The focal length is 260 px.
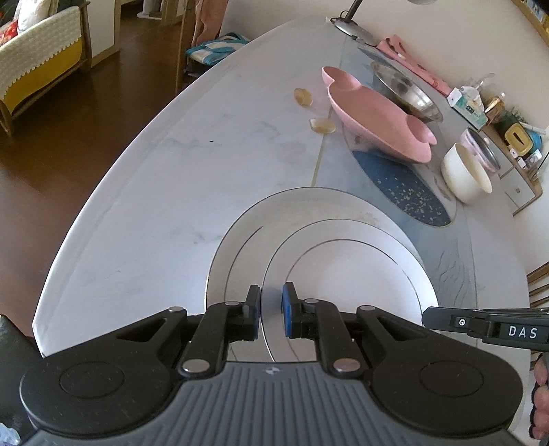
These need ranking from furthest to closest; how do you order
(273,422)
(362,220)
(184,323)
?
1. (362,220)
2. (184,323)
3. (273,422)

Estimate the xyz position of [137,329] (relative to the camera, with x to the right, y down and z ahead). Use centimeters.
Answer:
(-4.6, 3.5, 7.5)

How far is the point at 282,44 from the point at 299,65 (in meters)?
0.104

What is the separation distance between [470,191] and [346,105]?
10.25 inches

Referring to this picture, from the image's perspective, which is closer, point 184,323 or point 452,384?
point 452,384

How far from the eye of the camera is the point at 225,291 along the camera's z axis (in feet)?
0.507

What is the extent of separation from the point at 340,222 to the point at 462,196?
325mm

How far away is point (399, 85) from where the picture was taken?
461 millimetres

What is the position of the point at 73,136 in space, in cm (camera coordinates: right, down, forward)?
(-108.0, -50.5, 102.4)

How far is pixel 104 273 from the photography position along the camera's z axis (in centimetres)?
16.7

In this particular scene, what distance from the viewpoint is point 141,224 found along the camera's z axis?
7.69 inches

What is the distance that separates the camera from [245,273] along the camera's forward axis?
16.4 centimetres

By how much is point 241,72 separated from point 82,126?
128.9 cm

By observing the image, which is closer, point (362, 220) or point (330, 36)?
point (362, 220)

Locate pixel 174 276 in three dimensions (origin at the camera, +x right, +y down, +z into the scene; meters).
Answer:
(-0.075, 0.037, 0.185)

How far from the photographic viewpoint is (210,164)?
0.804 ft

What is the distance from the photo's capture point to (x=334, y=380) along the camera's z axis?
0.054 metres

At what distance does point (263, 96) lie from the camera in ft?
1.075

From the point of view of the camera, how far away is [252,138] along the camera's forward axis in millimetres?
279

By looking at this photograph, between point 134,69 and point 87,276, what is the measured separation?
1.923 m

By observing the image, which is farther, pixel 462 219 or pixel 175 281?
pixel 462 219

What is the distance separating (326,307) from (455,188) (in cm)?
41.0

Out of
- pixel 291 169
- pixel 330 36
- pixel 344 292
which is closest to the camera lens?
pixel 344 292
